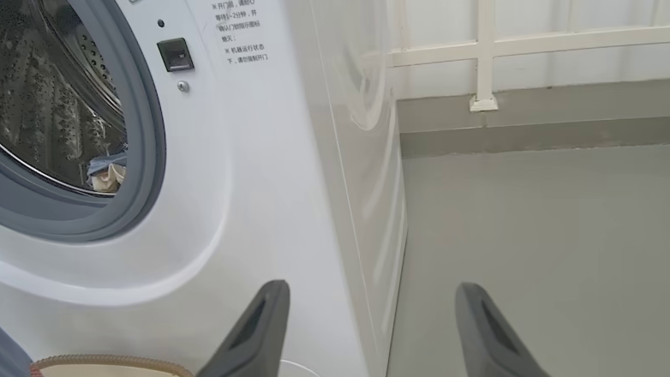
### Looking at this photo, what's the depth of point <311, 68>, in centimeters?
30.5 centimeters

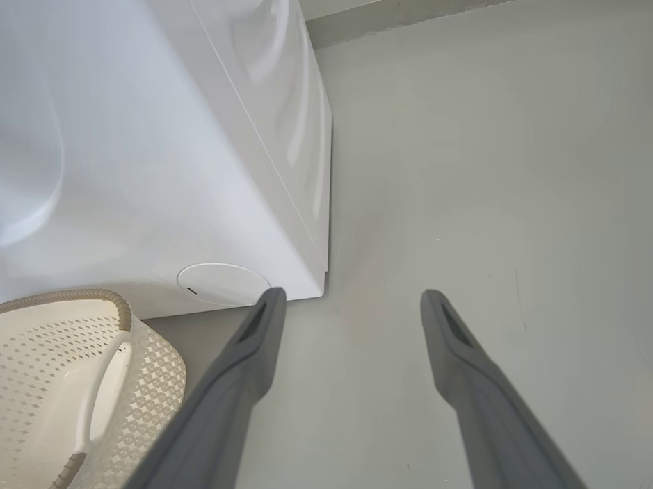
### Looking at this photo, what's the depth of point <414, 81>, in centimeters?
65.2 centimeters

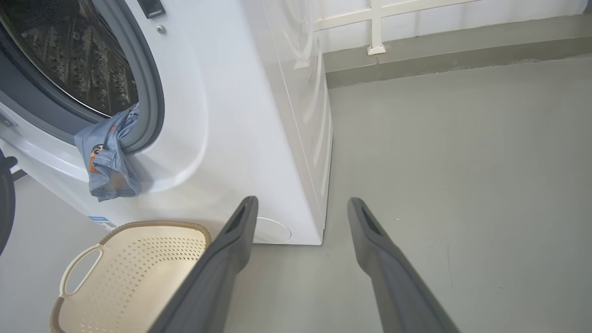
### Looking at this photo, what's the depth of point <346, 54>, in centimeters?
95.1 centimeters

